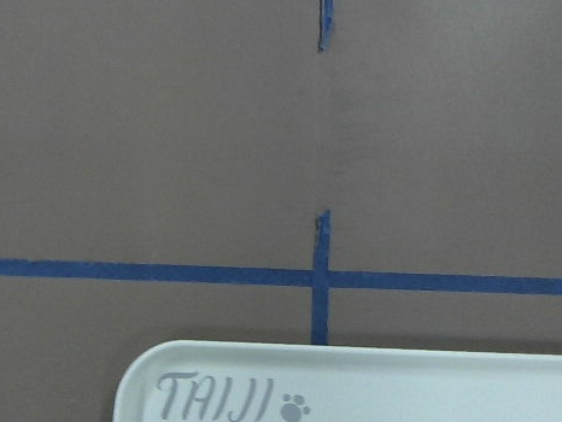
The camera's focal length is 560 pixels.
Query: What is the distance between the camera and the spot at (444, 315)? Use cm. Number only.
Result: 33.4
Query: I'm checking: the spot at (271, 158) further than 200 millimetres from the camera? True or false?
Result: True
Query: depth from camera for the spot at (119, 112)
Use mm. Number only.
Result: 338
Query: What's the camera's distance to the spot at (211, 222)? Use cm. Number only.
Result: 33.0
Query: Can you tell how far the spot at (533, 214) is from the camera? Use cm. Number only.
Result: 35.2
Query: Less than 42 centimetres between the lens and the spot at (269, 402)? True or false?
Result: True
